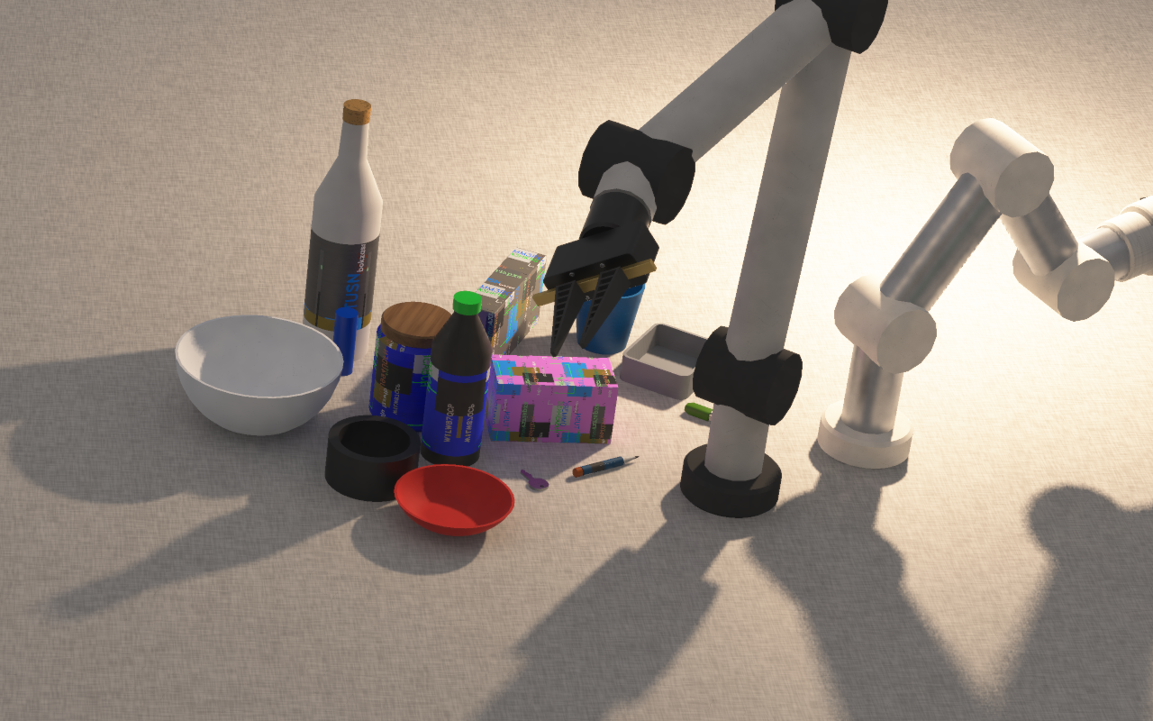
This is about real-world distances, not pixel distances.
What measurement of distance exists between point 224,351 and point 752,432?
59.1 centimetres

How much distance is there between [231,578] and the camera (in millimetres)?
3599

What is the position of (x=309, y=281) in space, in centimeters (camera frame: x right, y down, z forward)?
(-29.6, -8.7, 397.9)

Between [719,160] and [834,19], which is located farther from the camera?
[719,160]

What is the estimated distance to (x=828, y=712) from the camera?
351.5 centimetres

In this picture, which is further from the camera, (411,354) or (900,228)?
(900,228)

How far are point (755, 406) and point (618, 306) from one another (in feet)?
1.163

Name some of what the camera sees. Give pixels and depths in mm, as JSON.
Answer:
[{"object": "box", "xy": [550, 399], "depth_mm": 3880}, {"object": "plug", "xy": [699, 411], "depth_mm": 3986}]

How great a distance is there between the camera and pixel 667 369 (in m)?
4.077

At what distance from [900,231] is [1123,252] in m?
0.529

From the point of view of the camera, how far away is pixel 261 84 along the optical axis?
4.617m

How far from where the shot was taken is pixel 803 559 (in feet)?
12.330

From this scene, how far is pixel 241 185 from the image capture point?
436.1 cm

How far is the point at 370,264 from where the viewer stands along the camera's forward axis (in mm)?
3963

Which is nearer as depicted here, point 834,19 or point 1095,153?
point 834,19

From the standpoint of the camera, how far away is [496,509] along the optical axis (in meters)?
3.750

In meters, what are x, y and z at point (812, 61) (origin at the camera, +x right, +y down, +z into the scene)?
(0.238, -0.302, 3.628)

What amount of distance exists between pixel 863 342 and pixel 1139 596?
40.2 centimetres
